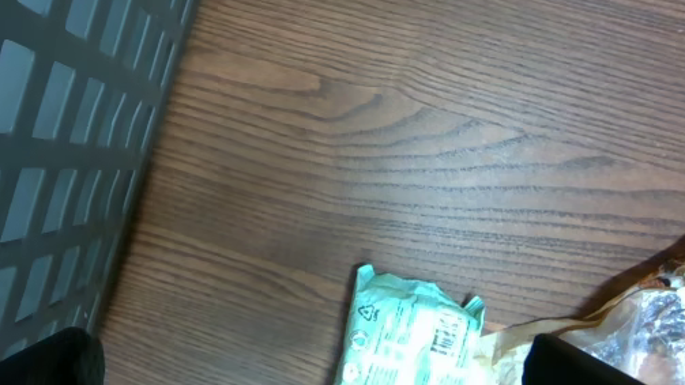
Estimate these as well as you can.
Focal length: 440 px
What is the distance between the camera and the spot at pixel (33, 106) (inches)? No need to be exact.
5
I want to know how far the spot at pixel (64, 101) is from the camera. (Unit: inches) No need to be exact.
6
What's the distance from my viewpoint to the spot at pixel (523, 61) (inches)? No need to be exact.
11
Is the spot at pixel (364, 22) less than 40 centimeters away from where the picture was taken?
Yes.
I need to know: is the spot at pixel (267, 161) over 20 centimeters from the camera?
Yes.
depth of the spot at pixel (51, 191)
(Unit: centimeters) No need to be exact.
16
